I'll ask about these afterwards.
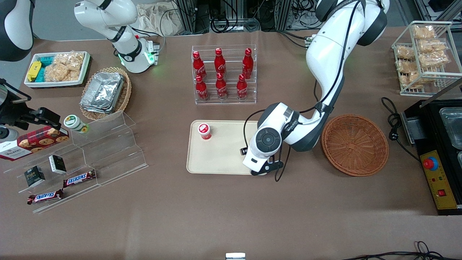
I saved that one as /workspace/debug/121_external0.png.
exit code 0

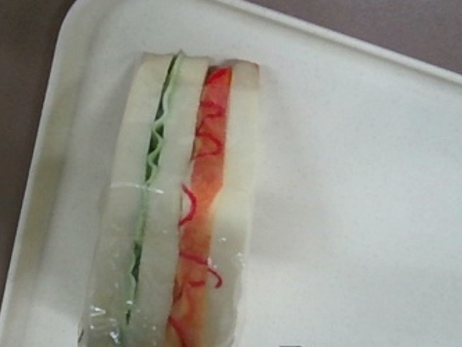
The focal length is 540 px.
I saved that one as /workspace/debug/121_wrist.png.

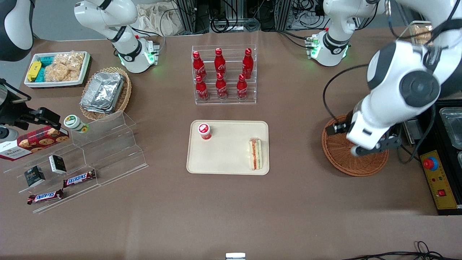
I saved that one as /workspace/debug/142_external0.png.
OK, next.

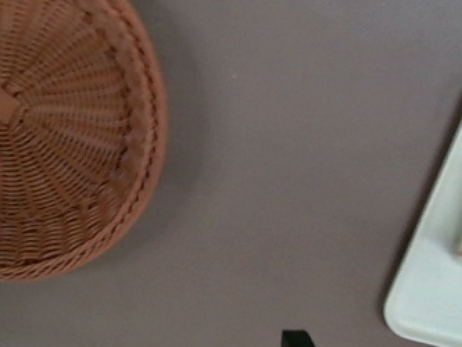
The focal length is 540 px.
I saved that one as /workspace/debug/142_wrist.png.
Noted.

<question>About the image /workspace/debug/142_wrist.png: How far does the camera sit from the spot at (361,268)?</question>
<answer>515 mm</answer>
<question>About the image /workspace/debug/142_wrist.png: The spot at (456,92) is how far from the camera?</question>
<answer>464 mm</answer>
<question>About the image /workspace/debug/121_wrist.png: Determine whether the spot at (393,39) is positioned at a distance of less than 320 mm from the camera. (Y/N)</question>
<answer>Y</answer>
